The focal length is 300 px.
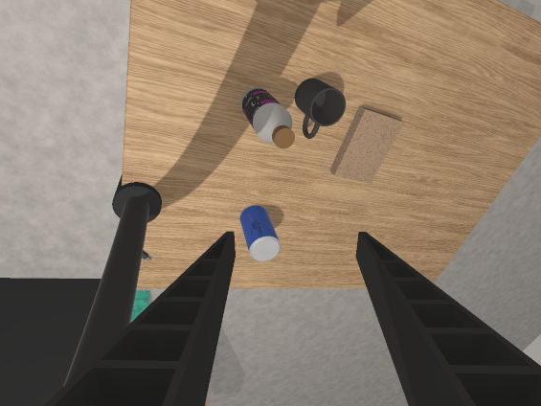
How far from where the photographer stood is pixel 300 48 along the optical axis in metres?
0.532

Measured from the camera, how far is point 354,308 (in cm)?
240.0

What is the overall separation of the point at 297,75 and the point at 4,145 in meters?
1.249

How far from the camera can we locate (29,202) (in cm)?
131.4

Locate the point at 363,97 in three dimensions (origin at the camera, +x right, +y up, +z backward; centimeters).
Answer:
(19.2, 21.9, -61.3)

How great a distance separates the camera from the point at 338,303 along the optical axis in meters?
2.301

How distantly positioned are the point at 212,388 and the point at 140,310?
1305 mm

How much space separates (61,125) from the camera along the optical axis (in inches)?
46.62

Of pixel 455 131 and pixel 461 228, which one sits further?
pixel 461 228

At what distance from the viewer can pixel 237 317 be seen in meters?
2.092

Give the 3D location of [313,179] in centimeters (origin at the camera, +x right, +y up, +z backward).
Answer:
(10.1, 5.5, -69.3)

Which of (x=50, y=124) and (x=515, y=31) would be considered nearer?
(x=515, y=31)

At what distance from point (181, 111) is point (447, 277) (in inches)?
105.19

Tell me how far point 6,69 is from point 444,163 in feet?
4.752

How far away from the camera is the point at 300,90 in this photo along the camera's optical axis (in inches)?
21.81

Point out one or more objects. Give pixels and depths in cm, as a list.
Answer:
- can (259, 234): 60.1 cm
- mug (323, 105): 59.0 cm
- box (366, 145): 64.4 cm
- bottle (268, 117): 43.3 cm

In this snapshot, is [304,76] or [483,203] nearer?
[304,76]

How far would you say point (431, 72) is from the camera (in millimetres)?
620
